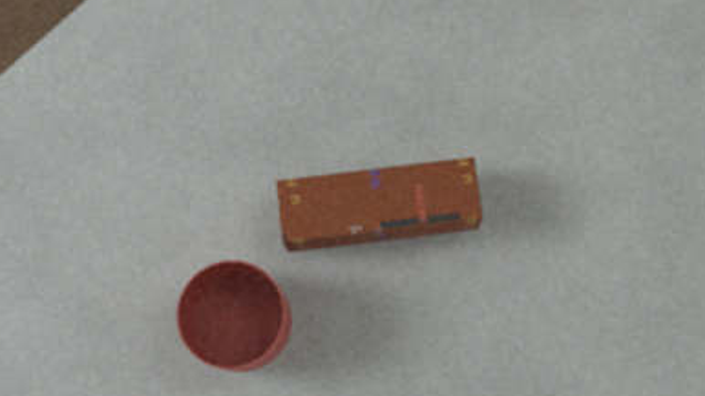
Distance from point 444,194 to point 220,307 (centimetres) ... 15 centimeters
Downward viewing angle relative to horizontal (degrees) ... 79°
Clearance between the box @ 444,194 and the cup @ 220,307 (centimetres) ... 2 centimeters
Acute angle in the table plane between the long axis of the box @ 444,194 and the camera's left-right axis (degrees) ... 7°
